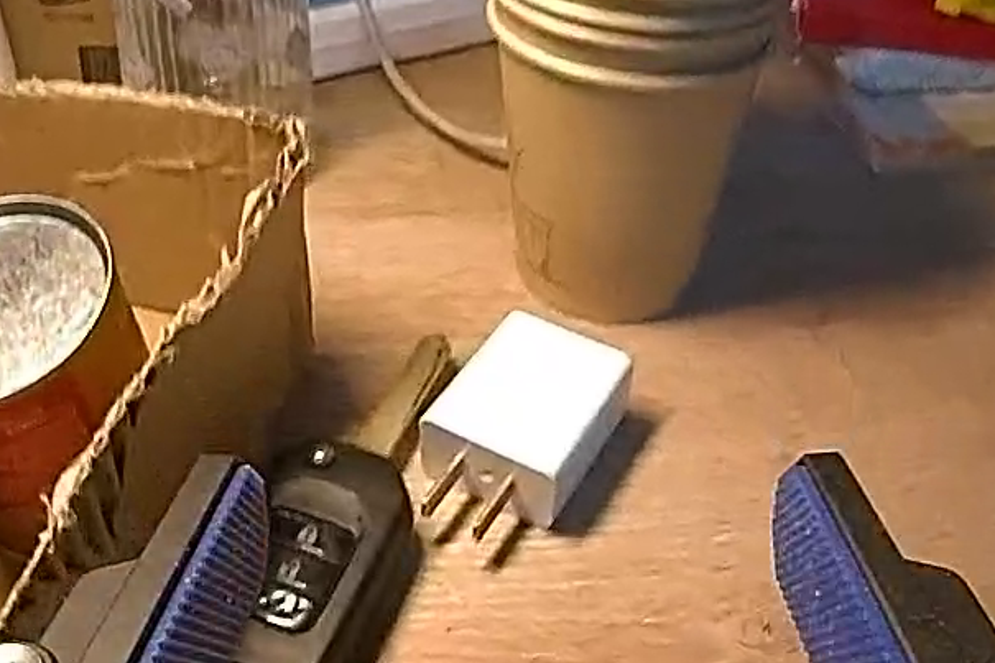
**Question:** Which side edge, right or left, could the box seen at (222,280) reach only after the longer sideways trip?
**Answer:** right

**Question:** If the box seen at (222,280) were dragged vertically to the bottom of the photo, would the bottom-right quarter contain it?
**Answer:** no

